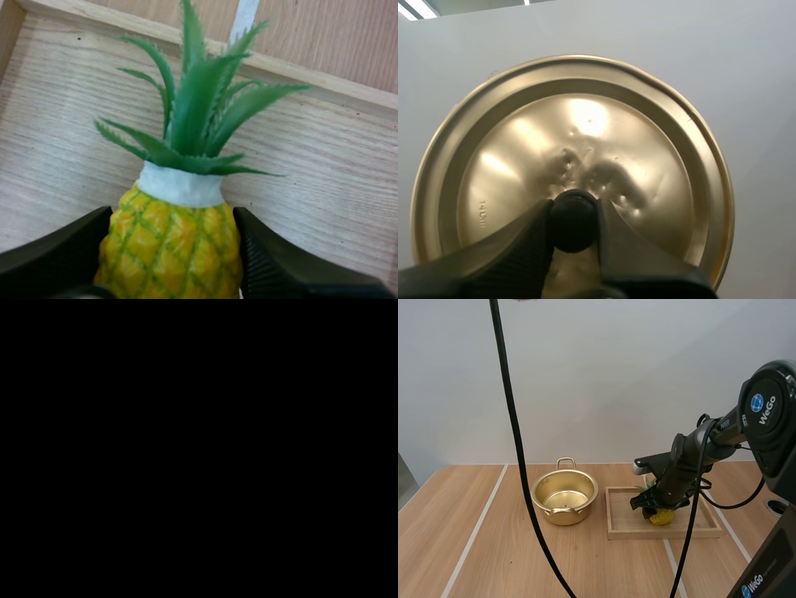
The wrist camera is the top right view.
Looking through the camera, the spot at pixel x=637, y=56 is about 39 cm away.
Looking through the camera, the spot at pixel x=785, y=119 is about 50 cm away.
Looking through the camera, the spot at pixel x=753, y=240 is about 53 cm away.
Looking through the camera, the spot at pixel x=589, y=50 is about 36 cm away.
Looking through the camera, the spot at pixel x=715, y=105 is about 45 cm away.
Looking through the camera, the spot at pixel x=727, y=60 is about 44 cm away.
